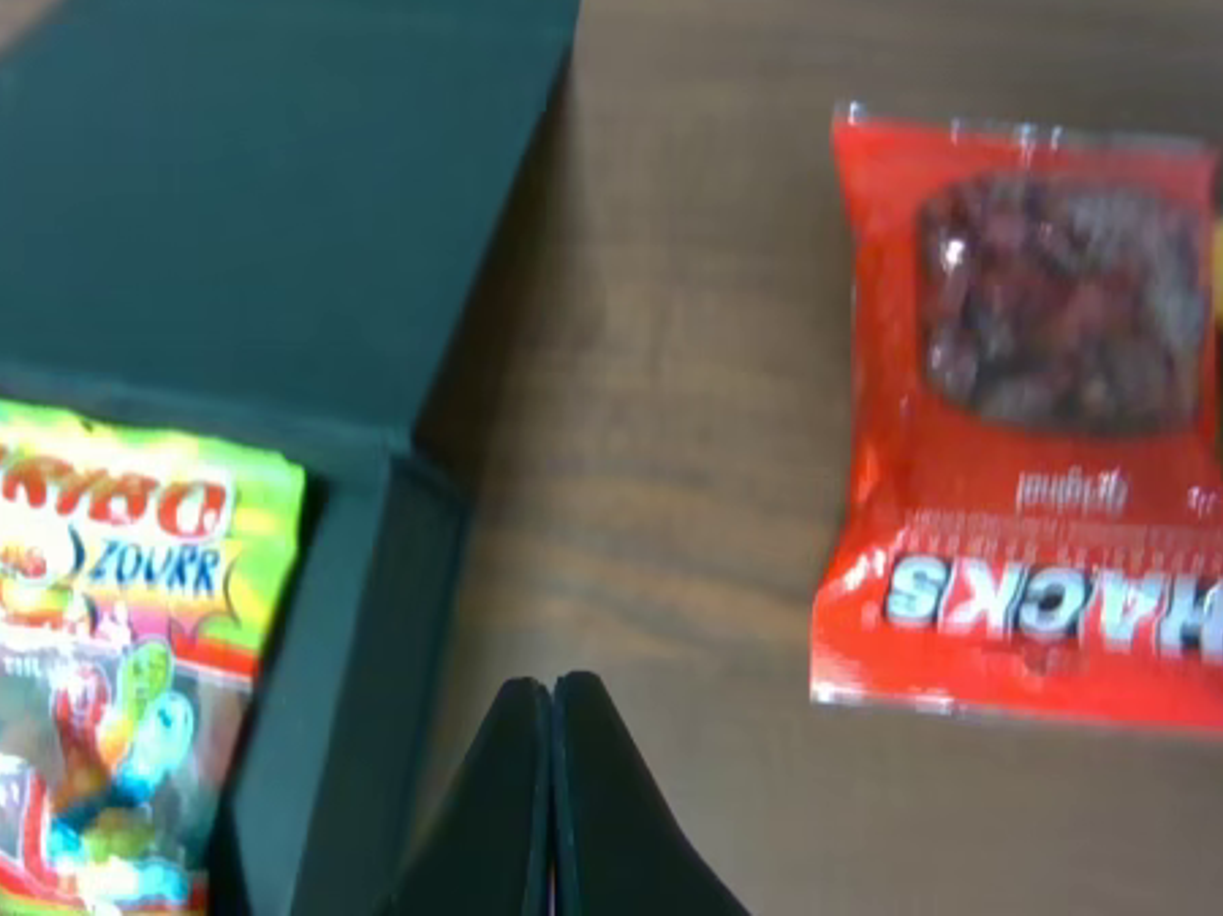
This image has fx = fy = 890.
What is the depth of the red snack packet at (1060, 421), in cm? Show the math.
Physical span ~ 16.3 cm
Opposite edges: (1047, 716), (1074, 138)
Span in pixels = sqrt((1074 - 1047)**2 + (716 - 138)**2) = 579 px
Distance = focal length * physical span / span in pixels = 890 * 16.3 / 579 = 25.1 cm
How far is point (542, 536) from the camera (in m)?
0.270
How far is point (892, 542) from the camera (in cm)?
23.4
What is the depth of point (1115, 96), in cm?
27.9
